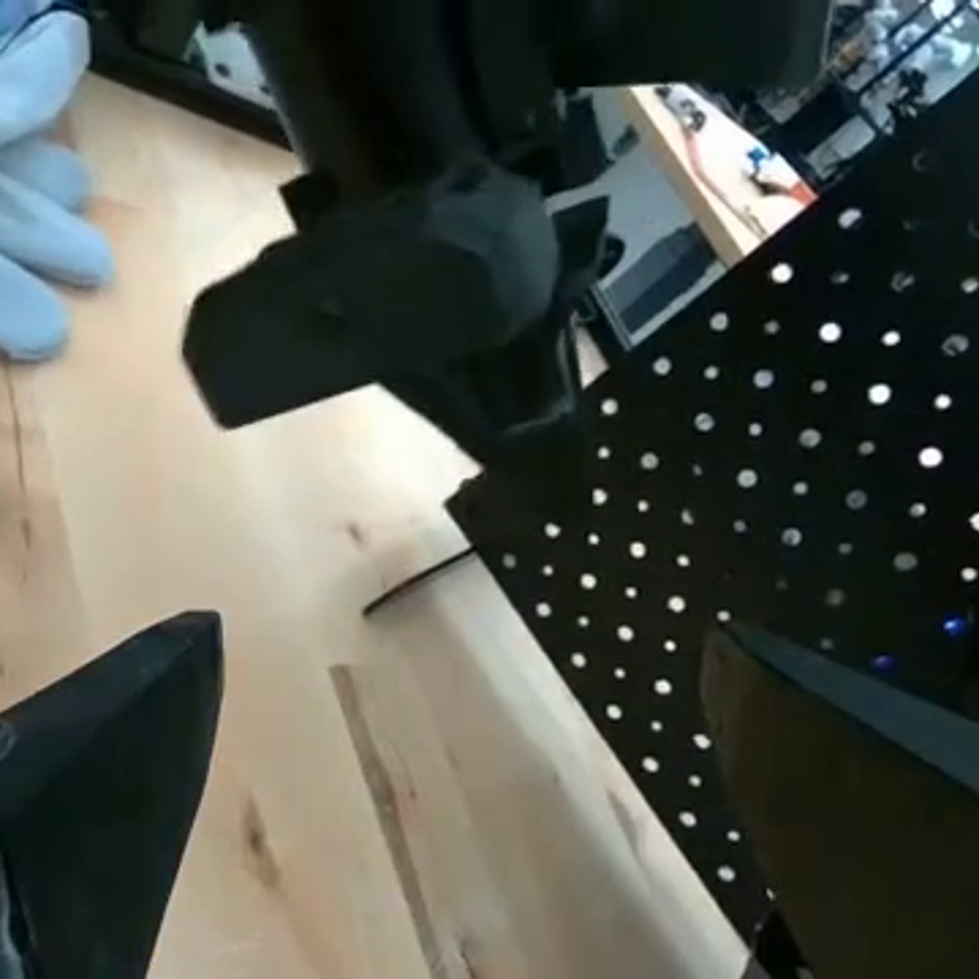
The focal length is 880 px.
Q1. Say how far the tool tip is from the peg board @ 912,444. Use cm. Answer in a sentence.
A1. The gap from the gripper tips to the peg board @ 912,444 is around 25.0 cm.

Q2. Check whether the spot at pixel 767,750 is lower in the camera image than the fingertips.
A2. Yes.

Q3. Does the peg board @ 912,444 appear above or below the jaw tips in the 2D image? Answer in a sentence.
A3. In the 2D image, the peg board @ 912,444 is above the jaw tips.

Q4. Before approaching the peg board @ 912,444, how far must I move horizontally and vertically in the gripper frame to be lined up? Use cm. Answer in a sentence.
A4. The sideways and vertical offset from the gripper's axis to the peg board @ 912,444 is 16.7 cm to the right and 3.1 cm down.

